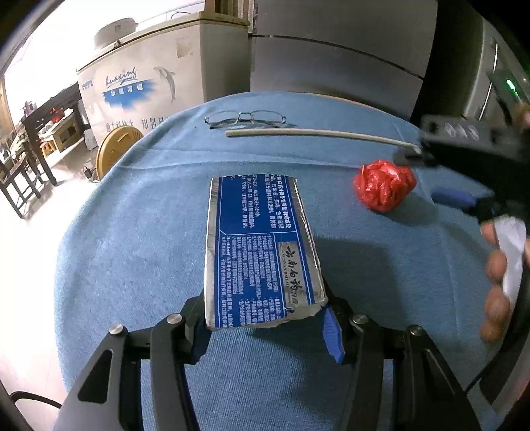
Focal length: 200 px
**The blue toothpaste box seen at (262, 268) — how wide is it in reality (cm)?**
5.4 cm.

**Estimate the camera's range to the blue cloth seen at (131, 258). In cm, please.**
15.2 cm.

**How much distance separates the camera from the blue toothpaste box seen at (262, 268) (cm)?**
9.3 cm.

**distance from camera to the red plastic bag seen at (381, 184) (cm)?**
18.1 cm.

